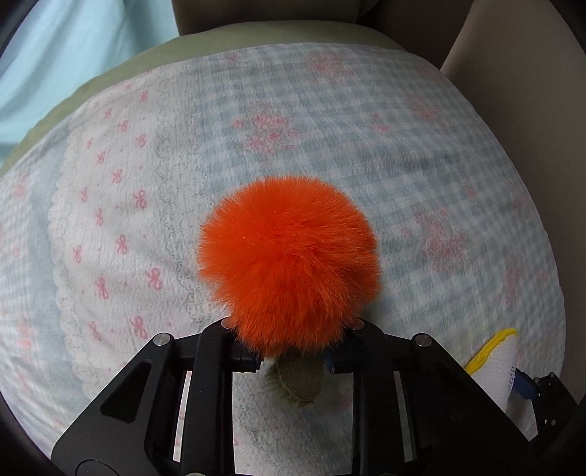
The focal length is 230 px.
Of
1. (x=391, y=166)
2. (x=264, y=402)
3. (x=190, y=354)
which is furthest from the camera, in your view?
(x=391, y=166)

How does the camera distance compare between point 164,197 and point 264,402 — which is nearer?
point 264,402

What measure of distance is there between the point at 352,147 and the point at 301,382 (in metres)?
0.144

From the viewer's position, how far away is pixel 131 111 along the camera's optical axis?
0.149 m

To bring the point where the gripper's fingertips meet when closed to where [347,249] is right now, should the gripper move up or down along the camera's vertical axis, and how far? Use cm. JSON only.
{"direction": "up", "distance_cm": 2.7}

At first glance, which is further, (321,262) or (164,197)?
(164,197)

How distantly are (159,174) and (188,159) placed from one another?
2.3cm

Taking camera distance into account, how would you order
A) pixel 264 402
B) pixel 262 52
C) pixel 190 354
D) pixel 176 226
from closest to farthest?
pixel 190 354 → pixel 264 402 → pixel 176 226 → pixel 262 52

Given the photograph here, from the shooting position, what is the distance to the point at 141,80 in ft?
0.540

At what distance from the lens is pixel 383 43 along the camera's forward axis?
0.769 ft

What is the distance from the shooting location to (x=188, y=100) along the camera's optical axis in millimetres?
155

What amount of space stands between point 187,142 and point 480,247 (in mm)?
233

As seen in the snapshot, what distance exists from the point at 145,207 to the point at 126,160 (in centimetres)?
5.2

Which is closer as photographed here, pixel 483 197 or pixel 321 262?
pixel 321 262

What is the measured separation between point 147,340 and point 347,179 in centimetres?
15.6

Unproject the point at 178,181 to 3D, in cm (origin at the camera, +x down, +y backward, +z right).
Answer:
(-2.9, -13.0, -7.4)

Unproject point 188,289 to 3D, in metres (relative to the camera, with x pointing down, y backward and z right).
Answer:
(0.034, -0.110, -0.057)

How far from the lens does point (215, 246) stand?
7.8 centimetres

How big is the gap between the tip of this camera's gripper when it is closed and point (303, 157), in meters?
0.081

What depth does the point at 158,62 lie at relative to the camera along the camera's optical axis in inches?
7.15

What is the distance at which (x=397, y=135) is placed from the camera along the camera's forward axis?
0.156 meters

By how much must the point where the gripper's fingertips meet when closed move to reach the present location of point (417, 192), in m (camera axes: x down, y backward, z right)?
(-0.059, -0.009, 0.087)

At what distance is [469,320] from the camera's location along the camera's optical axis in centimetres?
11.1

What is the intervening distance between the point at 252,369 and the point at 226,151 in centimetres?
12.7

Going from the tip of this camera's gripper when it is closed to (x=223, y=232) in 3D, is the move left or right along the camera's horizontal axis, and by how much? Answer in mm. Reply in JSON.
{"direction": "left", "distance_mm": 25}

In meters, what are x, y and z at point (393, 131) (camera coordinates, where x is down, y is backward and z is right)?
(-0.076, -0.157, 0.081)

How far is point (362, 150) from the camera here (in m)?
0.147
